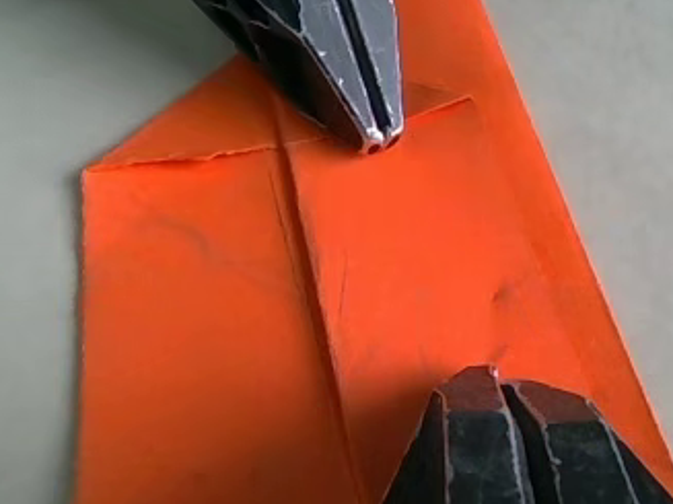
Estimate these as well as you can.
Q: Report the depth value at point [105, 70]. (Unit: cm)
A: Depth: 15 centimeters.
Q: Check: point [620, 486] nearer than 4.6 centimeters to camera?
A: No
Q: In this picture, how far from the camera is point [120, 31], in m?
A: Depth: 0.16 meters.
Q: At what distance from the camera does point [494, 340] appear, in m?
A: It's about 0.11 meters away.
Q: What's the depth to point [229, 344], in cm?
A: Around 12 centimeters.
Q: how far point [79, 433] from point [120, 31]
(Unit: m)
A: About 0.08 meters, straight-line.
